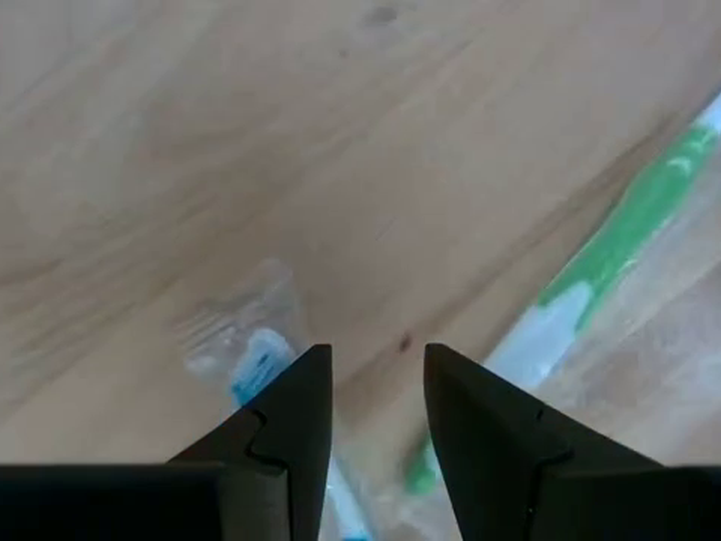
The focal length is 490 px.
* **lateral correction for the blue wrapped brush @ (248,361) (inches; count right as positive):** -1
